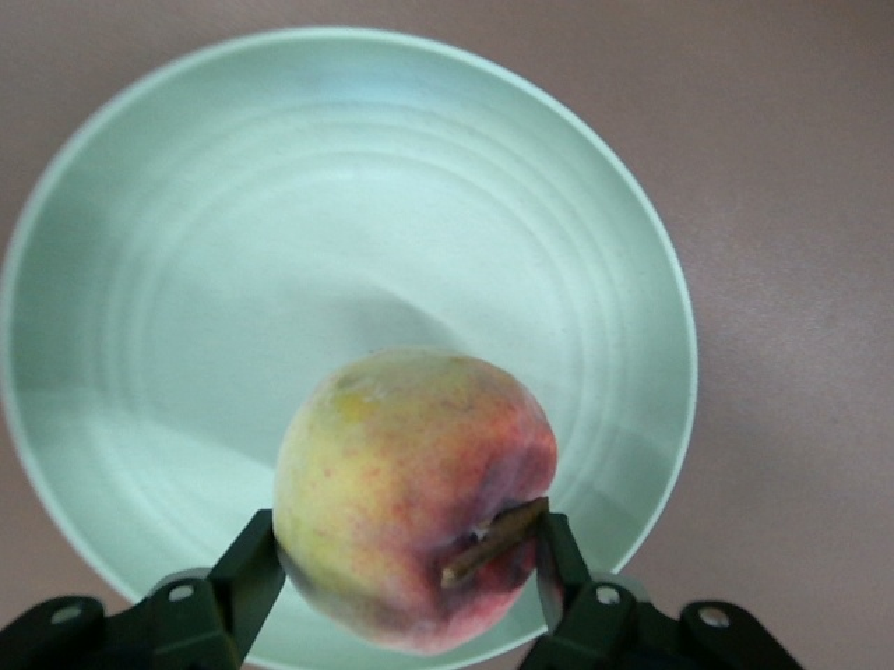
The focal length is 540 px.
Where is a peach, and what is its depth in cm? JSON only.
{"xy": [416, 454], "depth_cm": 12.1}
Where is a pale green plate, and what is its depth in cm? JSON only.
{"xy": [299, 201], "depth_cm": 18.1}
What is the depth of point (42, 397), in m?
0.18
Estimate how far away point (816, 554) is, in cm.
23.0
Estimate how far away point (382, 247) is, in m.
0.19
